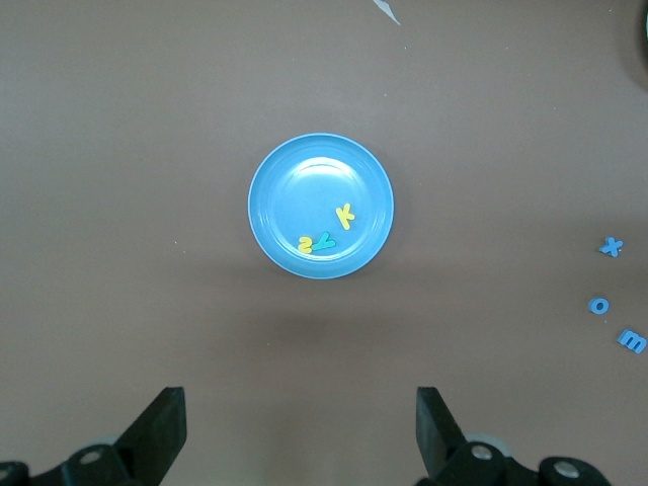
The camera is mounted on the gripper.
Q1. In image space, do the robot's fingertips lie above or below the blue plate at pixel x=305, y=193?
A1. Below.

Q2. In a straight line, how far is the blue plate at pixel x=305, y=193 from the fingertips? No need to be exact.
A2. 41 cm.

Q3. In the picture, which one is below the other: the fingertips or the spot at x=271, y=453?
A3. The spot at x=271, y=453.

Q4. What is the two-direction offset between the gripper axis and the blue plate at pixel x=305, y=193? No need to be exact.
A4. Left: 2 cm, up: 10 cm.

